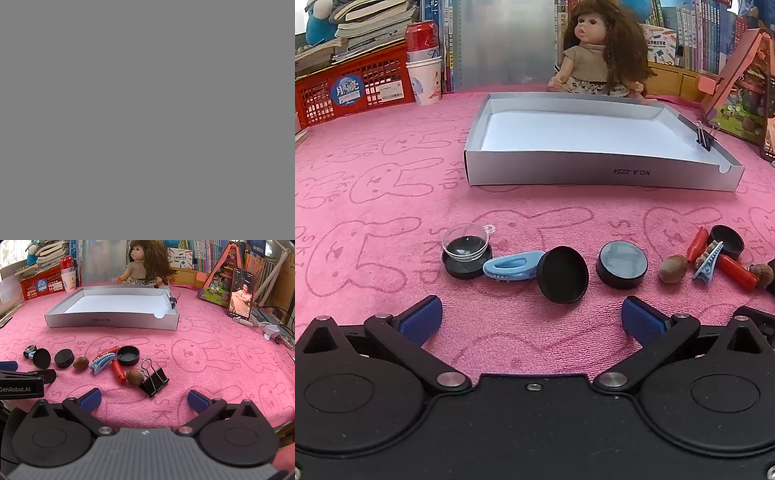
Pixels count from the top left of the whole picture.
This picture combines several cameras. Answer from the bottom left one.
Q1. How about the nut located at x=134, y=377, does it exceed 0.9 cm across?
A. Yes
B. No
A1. A. Yes

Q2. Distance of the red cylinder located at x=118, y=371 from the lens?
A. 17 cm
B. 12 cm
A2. A. 17 cm

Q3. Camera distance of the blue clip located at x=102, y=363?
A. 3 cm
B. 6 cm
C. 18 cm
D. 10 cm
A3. C. 18 cm

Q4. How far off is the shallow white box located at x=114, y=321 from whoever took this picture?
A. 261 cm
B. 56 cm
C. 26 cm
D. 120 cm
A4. C. 26 cm

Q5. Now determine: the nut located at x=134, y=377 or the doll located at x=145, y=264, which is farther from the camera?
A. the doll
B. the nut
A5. A. the doll

